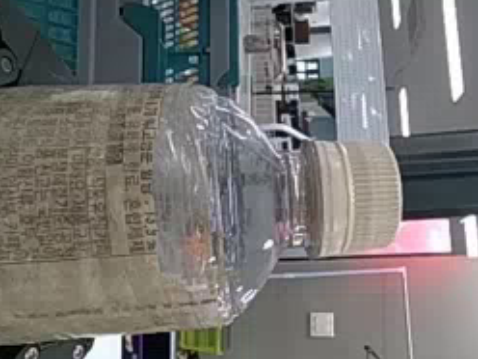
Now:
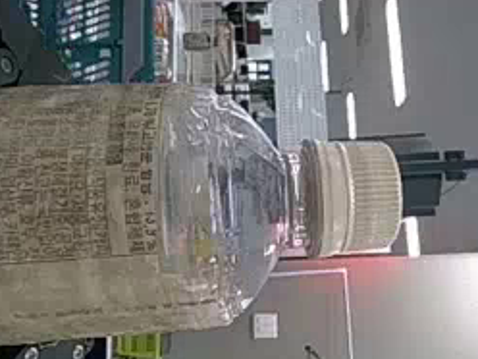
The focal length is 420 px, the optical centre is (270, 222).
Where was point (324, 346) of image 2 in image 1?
[382, 346]
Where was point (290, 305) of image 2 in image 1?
[345, 305]
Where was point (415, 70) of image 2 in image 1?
[474, 63]
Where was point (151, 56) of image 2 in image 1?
[236, 62]
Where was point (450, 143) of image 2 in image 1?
out of view
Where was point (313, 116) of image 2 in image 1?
[371, 114]
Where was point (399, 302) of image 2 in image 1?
[462, 303]
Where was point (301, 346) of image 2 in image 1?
[360, 345]
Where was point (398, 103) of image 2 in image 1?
[454, 99]
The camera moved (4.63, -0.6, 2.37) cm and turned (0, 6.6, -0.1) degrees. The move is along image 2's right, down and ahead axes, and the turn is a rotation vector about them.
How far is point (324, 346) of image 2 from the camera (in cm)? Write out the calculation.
Match in image 1: (382, 346)
Lens distortion: small
Without the rotation = (382, 346) rotated by (0, -6.6, 0.1) degrees = (331, 343)
Parallax in x = 331 - 324 = 7 px, too small to triangulate
Estimated depth ≈ 222.3 cm
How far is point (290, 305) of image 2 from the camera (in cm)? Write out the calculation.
Match in image 1: (345, 305)
Lens distortion: small
Without the rotation = (345, 305) rotated by (0, -6.6, 0.1) degrees = (296, 304)
Parallax in x = 296 - 290 = 6 px, too small to triangulate
Estimated depth ≈ 226.2 cm
